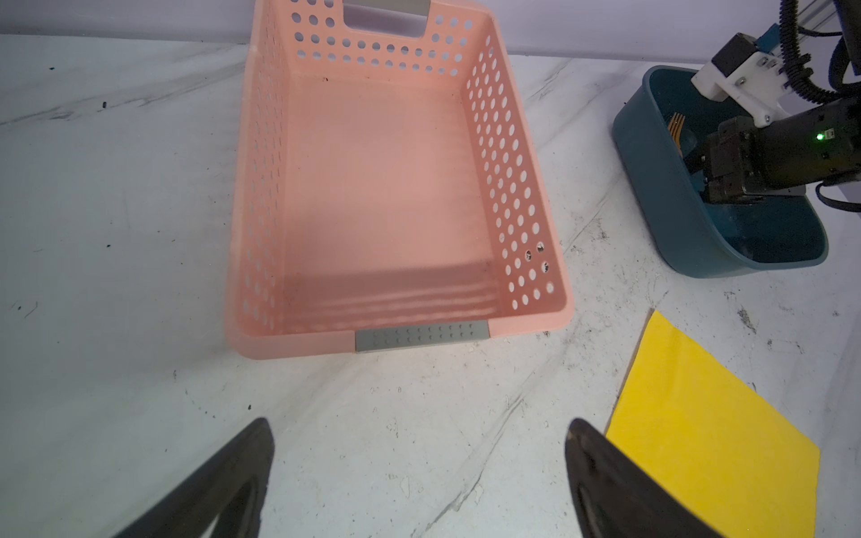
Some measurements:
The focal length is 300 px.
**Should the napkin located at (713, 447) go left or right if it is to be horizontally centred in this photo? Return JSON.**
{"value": "left"}

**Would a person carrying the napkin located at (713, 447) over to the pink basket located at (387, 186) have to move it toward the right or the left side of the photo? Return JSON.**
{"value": "left"}

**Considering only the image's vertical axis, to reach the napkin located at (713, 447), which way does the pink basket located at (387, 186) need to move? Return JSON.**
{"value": "down"}

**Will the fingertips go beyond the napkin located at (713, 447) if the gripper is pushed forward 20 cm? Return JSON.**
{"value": true}

